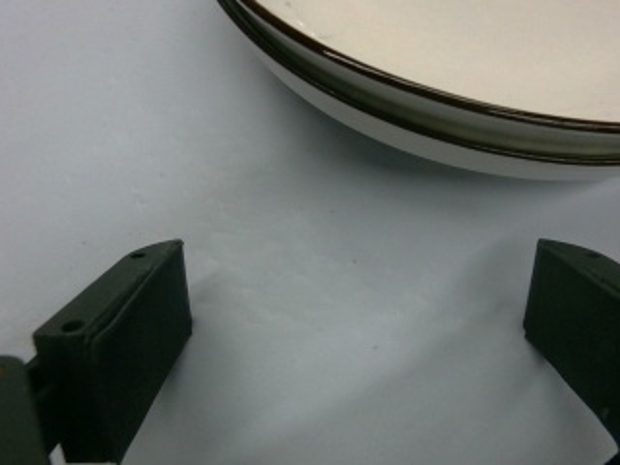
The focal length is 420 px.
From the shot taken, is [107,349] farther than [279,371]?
No

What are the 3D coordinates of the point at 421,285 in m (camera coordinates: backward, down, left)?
(-0.104, 0.013, -0.028)

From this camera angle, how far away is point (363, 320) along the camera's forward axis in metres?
0.101

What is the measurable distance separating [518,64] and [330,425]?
115mm

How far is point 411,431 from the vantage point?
90mm

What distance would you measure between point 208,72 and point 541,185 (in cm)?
10.8

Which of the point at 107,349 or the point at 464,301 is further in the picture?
the point at 464,301

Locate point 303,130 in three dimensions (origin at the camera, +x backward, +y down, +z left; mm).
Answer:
(-126, -30, 2)

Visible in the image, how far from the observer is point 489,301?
0.102 metres

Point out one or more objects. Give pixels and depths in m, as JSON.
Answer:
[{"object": "large bowl", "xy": [496, 107], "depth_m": 0.072}]

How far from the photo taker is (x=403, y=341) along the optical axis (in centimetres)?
9.8

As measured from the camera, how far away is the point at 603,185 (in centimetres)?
11.5

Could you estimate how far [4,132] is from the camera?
129mm

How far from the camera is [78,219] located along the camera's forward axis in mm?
115

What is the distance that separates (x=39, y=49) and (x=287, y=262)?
0.116m

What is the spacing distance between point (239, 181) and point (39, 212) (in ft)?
0.179

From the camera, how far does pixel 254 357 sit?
9.8cm

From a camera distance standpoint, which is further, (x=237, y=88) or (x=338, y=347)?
(x=237, y=88)
